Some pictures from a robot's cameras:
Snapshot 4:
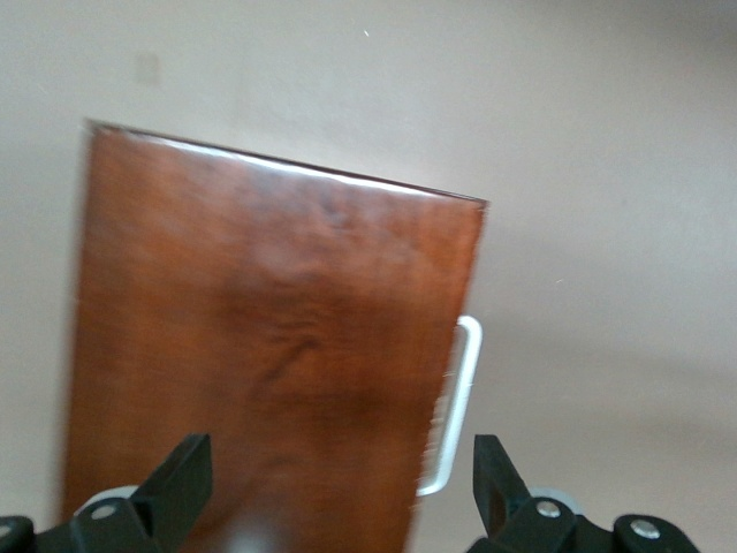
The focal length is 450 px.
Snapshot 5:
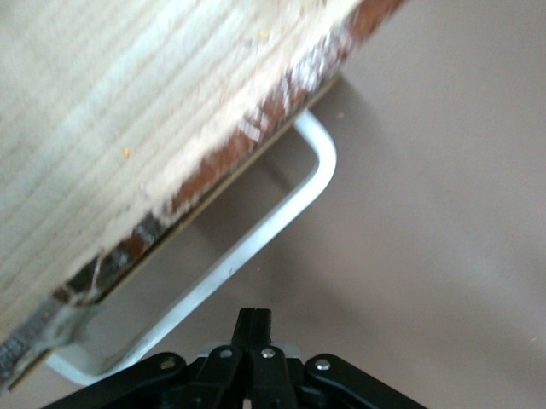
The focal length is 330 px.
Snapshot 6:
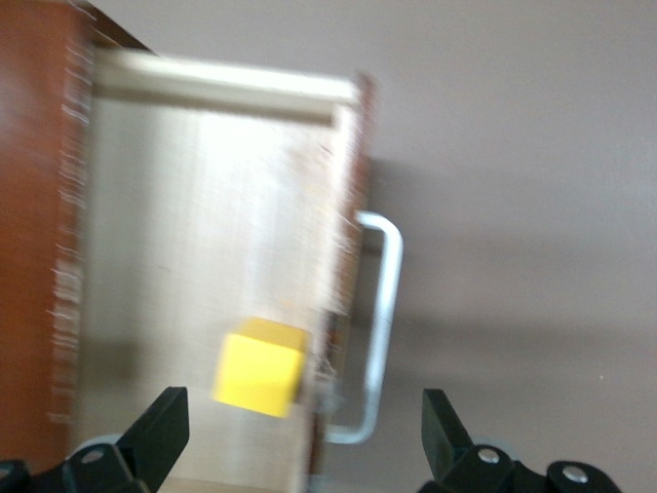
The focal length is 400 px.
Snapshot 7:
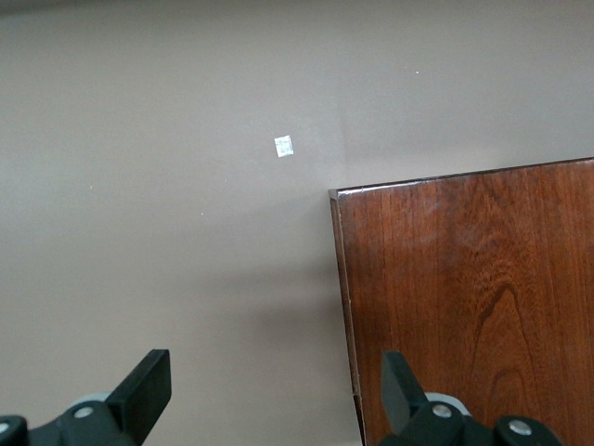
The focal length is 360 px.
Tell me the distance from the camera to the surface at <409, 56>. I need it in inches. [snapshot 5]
10.4
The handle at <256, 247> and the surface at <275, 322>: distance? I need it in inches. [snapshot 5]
7.2
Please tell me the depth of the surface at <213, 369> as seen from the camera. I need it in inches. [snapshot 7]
23.1
